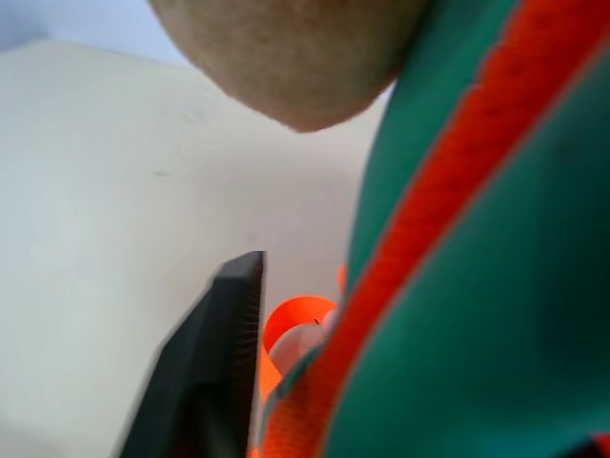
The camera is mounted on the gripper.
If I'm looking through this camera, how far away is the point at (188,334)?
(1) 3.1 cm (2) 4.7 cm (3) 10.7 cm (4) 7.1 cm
4
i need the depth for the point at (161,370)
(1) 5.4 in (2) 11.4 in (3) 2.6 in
3
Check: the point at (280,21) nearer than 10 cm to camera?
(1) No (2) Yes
2
